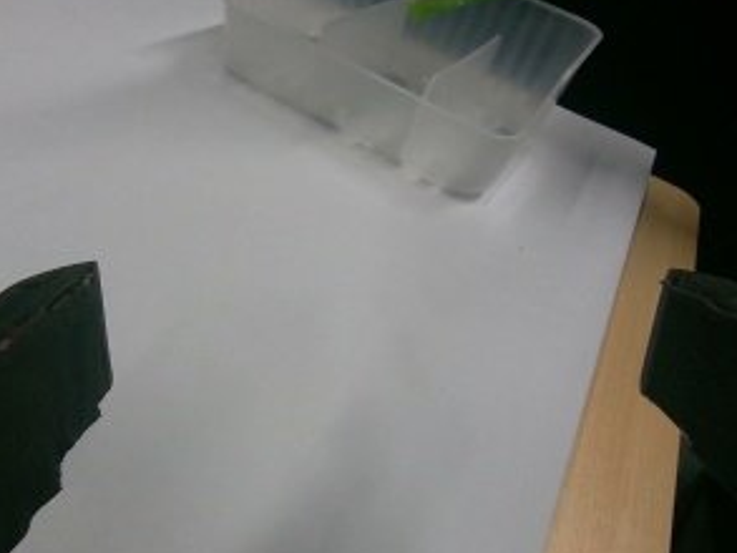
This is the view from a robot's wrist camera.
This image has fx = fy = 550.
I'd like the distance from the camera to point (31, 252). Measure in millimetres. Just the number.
231
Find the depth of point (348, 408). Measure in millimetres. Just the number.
223
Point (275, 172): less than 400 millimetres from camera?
yes
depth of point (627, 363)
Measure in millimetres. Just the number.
316
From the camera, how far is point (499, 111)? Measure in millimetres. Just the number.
434
